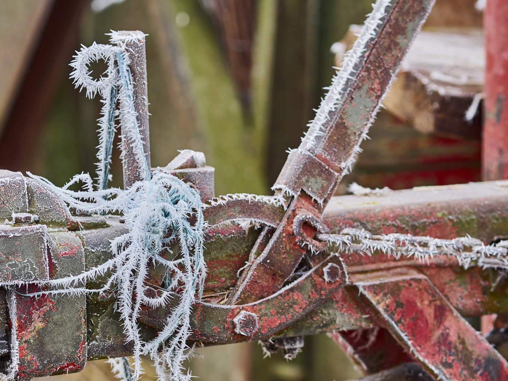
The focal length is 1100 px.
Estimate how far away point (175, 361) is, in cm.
92.0
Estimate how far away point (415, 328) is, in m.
0.99
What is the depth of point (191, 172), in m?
0.94
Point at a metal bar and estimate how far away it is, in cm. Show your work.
Pixel: (139, 107)
Opposite edges: (135, 181), (138, 31)
Span in the image = sqrt((138 - 135)^2 + (181 - 31)^2) = 150 px
Actual span ≈ 12.5 cm
Distance = focal length * actual span / span in the image = 1100 * 12.5 / 150 = 91.7 cm
